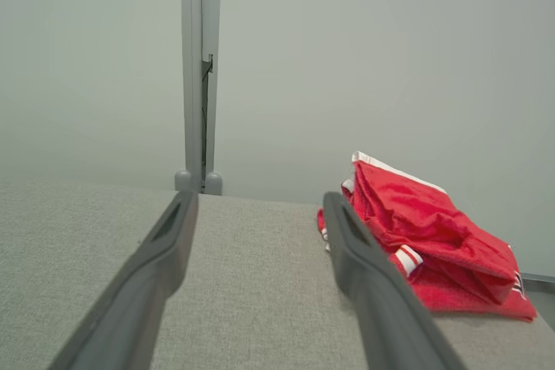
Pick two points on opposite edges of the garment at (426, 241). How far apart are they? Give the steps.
Actual size ≈ 22.2 cm
Opposite edges: (352, 180), (521, 320)
Size in the image = √((521 − 352)² + (320 − 180)²) = 219 px
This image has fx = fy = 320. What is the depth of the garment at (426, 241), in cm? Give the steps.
Distance from the camera = focal length × actual size ÷ size in the image = 320 × 22.2 ÷ 219 = 32.4 cm
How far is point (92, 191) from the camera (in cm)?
43.6
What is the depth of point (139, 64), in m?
0.629
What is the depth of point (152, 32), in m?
0.601
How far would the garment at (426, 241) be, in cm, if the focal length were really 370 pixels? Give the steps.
Distance from the camera = focal length × actual size ÷ size in the image = 370 × 22.2 ÷ 219 = 37.5 cm
